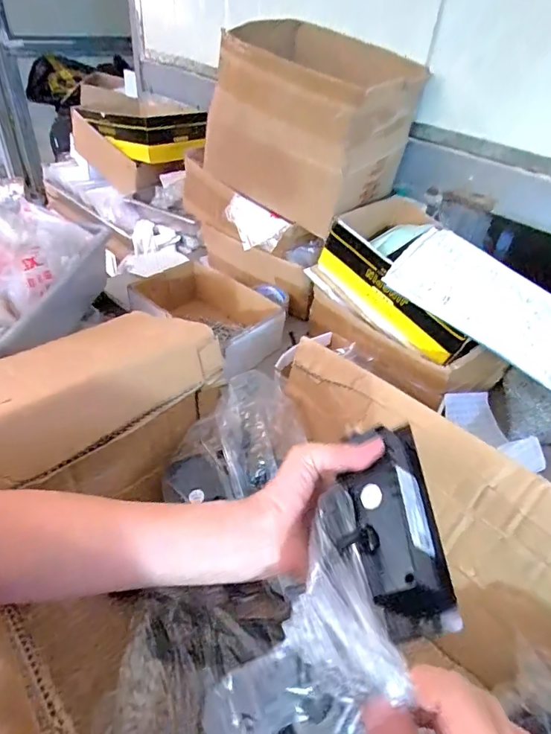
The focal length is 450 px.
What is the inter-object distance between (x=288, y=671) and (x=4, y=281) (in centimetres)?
62.4

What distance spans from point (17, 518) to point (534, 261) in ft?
4.359

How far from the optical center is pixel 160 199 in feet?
3.981

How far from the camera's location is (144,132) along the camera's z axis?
120.1 centimetres

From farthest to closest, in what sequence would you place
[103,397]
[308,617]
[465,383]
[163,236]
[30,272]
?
1. [163,236]
2. [465,383]
3. [30,272]
4. [103,397]
5. [308,617]

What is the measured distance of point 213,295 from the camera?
37.25 inches

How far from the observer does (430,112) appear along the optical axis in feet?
3.014

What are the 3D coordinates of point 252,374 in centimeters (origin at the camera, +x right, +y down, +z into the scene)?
(-3.1, 1.0, 60.7)

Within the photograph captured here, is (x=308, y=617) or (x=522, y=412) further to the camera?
(x=522, y=412)

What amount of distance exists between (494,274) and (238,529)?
653 mm

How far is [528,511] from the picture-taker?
46.0 centimetres

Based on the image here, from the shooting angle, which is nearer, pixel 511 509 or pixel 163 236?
pixel 511 509

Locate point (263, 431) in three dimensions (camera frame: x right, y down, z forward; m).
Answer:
(-0.014, 0.076, 0.535)

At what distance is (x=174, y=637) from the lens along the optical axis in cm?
43.3

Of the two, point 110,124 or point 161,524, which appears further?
point 110,124

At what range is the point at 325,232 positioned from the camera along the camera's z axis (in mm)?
825

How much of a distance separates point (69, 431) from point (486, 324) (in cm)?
58.6

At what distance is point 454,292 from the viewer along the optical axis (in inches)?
27.90

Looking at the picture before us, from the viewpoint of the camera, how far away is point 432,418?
528mm

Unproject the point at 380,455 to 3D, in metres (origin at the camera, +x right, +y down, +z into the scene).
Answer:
(0.082, 0.068, 0.349)

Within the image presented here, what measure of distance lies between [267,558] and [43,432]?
0.244m

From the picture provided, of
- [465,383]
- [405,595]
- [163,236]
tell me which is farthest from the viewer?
[163,236]

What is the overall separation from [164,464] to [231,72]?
0.666m
